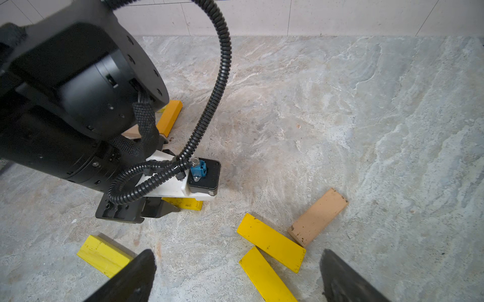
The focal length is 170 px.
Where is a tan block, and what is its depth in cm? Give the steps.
Location: (318, 217)
Endpoints: (295, 239), (340, 194)
Span in pixels = √((340 − 295)² + (239 − 194)²) = 64 px
Actual span ≈ 9.0 cm
Depth = focal length × actual span / span in pixels = 170 × 9.0 / 64 = 23.9 cm
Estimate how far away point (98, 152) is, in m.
0.159
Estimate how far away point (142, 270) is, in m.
0.082
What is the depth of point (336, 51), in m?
0.413
